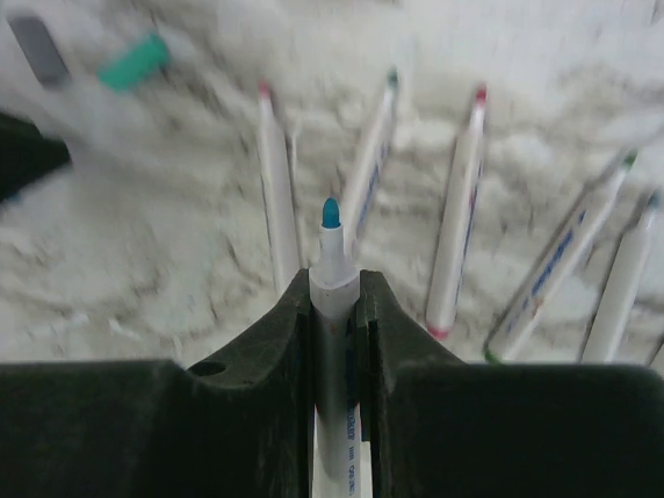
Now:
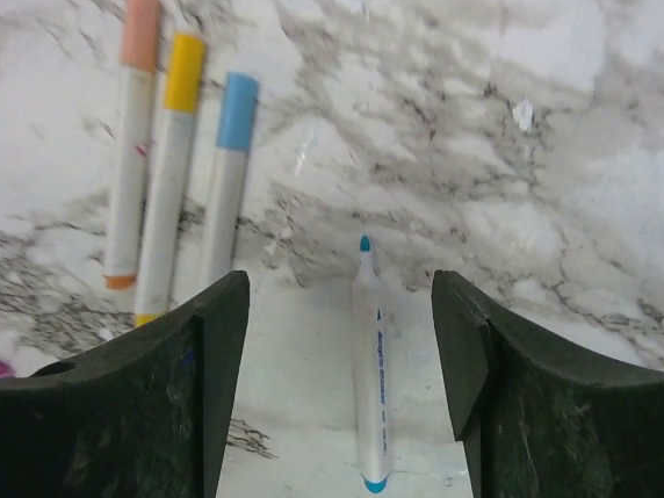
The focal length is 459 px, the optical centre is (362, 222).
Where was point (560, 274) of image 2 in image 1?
out of view
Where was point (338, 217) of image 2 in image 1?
out of view
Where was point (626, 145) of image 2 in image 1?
out of view
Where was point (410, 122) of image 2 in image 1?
out of view
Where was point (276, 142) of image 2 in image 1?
out of view
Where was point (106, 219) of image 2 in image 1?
out of view
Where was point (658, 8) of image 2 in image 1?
out of view
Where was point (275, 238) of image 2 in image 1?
out of view
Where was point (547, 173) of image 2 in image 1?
out of view
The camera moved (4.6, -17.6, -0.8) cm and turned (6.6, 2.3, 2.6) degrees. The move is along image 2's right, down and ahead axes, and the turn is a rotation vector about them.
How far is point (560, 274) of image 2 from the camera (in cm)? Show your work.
In image 1: out of view, so can't triangulate
Depth ≈ 19.3 cm
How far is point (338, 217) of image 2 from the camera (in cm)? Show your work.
In image 1: out of view, so can't triangulate
Depth ≈ 19.4 cm
